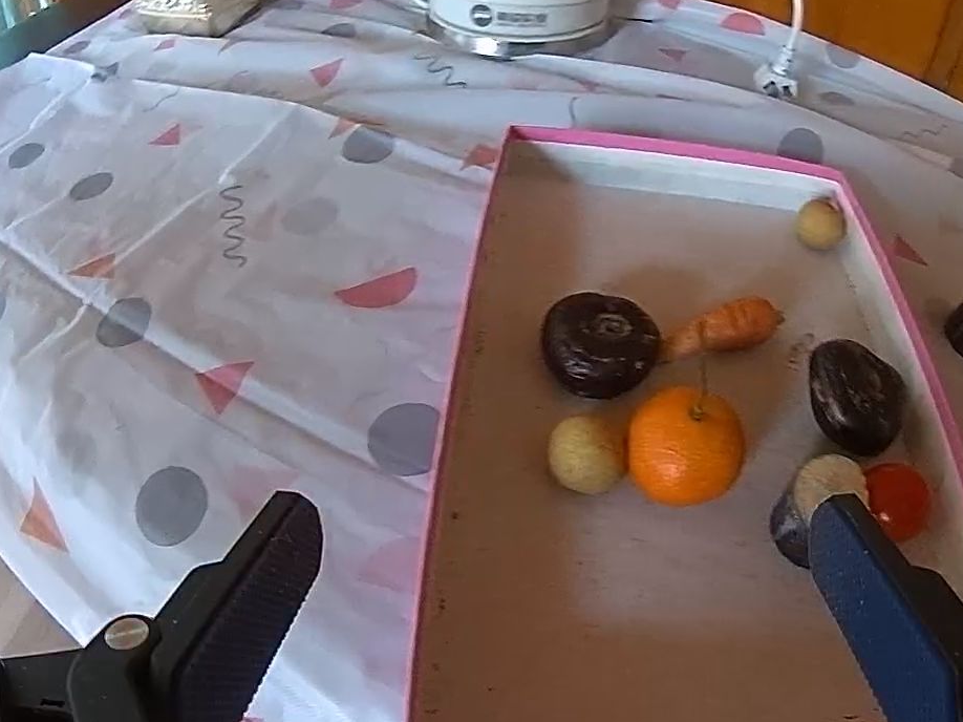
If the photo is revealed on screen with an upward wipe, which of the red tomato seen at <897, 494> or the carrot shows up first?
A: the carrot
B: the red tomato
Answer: B
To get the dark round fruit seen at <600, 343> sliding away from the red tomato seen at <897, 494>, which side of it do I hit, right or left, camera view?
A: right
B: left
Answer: A
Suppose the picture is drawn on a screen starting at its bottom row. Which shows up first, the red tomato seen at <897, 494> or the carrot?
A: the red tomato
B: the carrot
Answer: A
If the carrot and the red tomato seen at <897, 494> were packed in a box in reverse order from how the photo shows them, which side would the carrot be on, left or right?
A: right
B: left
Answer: A
